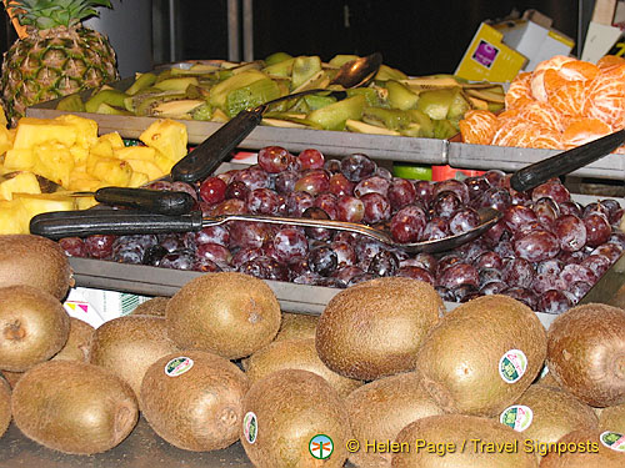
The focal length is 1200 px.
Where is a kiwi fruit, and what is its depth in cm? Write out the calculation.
Pixel: (483, 356)
Edge pixels: (430, 393), (535, 316)
Apparent span = sqrt((535 - 430)^2 + (393 - 316)^2) = 130 px
Actual span: about 6.3 cm
Depth = focal length * actual span / apparent span = 1200 * 6.3 / 130 = 58.2 cm
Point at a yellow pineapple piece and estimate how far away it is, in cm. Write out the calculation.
Pixel: (43, 132)
Edge pixels: (15, 132), (75, 132)
Apparent span = 75 - 15 = 60 px
Actual span: about 4.0 cm
Depth = focal length * actual span / apparent span = 1200 * 4.0 / 60 = 80.0 cm
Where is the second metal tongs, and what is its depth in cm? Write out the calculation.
Pixel: (195, 224)
Edge pixels: (30, 224), (484, 231)
Apparent span = sqrt((484 - 30)^2 + (231 - 224)^2) = 454 px
Actual span: about 25.7 cm
Depth = focal length * actual span / apparent span = 1200 * 25.7 / 454 = 67.9 cm
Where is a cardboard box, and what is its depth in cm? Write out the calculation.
Pixel: (511, 48)
Edge pixels: (455, 71), (560, 33)
Apparent span = sqrt((560 - 455)^2 + (71 - 33)^2) = 112 px
Actual span: about 12.4 cm
Depth = focal length * actual span / apparent span = 1200 * 12.4 / 112 = 132.9 cm
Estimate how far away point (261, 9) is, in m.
1.706
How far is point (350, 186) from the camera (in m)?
0.760
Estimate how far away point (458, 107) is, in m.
0.917
